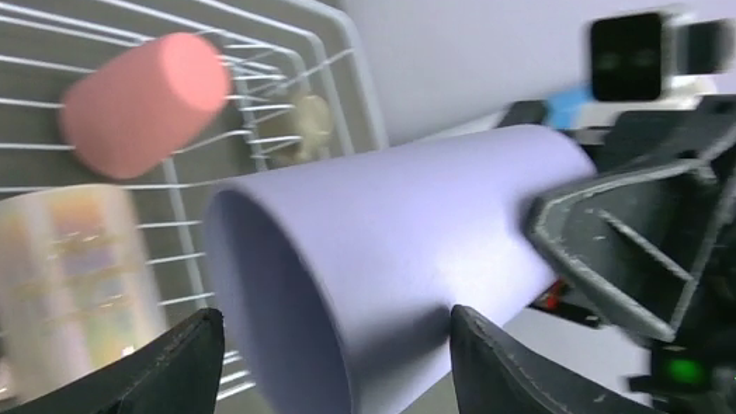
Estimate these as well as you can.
**If the cup tows the pale pink handled mug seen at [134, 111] behind it, which way is the pair heading in the image, right or left?**
Right

**Picture a shutter sliding up over the image from the bottom. Which gets covered first: the pale pink handled mug or the cup?**
The cup

**If a printer prints this photo starting from its top edge, which of the cup or the pale pink handled mug gets printed first?**
The pale pink handled mug

**Is it true that the pale pink handled mug is anywhere but the right half of the image?**
Yes

**Does the cup fail to be nearer the camera than the pale pink handled mug?**
No

